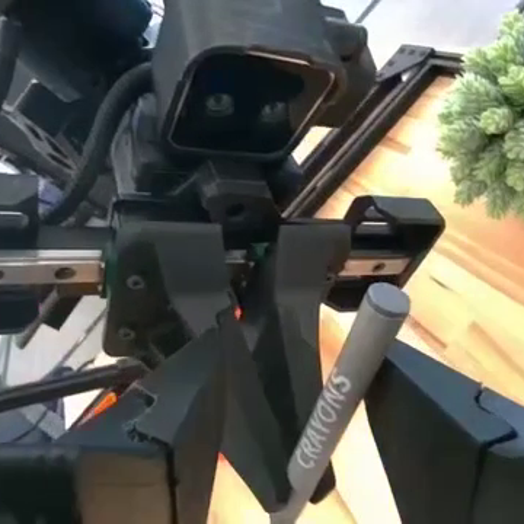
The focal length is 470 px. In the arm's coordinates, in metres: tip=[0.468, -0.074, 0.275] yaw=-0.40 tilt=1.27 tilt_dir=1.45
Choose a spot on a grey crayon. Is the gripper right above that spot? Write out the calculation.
Grey crayon: pixel (338, 393)
Where the gripper would land: right of the picture
Offset right in the picture: about 0.008 m, ignoring height (the point only appears left of the landing spot because of the viewpoint)
Offset up in the picture: about -0.015 m
Picture right, in the arm's axes = (cos(yaw), sin(yaw)) = (cos(-0.40), sin(-0.40)) = (0.921, -0.389)
Picture up, in the arm's axes = (-sin(yaw), cos(yaw)) = (0.389, 0.921)
Move = offset right * picture right + offset up * picture up = 0.008 * (0.921, -0.389) + (-0.015) * (0.389, 0.921) = (0.002, -0.017) m
Target = tip + move = (0.468, -0.074) + (0.002, -0.017) = (0.470, -0.091) m
Distance to move = sqrt(0.002^2 + (-0.017)^2) = 0.017 m
Lined up (within 0.02 m)? 0.017 < 0.02, so yes
